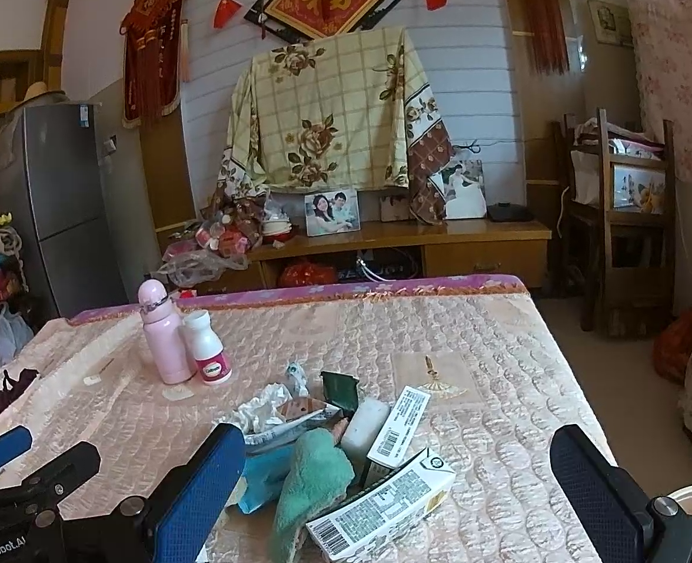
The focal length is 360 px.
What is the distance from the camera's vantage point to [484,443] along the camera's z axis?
319 millimetres

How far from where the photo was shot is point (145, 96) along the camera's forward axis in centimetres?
168.7

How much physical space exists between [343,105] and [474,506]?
5.223 feet

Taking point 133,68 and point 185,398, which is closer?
point 185,398

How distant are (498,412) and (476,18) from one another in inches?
70.80

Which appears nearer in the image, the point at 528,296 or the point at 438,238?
the point at 528,296

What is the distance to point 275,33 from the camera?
152.6cm

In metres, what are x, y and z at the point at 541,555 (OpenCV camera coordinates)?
(0.142, 0.204, 0.185)

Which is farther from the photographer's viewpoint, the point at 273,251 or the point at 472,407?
the point at 273,251

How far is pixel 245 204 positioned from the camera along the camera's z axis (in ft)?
5.365

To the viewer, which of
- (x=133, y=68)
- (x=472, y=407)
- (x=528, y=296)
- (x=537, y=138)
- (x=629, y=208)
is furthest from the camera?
(x=133, y=68)

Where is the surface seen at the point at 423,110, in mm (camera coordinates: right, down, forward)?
(304, -736, 1402)

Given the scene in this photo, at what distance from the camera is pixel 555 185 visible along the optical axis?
1.492 metres

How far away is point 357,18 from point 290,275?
4.292 ft

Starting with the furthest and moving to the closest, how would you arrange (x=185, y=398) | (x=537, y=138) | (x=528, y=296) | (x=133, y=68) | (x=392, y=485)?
(x=133, y=68) > (x=537, y=138) > (x=528, y=296) > (x=185, y=398) > (x=392, y=485)

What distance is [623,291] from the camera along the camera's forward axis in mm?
1077

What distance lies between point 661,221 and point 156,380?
66.45 inches

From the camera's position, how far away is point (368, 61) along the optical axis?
1.403 metres

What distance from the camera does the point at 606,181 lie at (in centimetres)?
104.9

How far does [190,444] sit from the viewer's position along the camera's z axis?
384mm

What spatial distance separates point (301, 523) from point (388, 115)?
5.092 ft

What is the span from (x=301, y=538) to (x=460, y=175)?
165.0 cm

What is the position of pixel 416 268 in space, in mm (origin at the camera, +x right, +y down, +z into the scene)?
(296, -57, 1510)
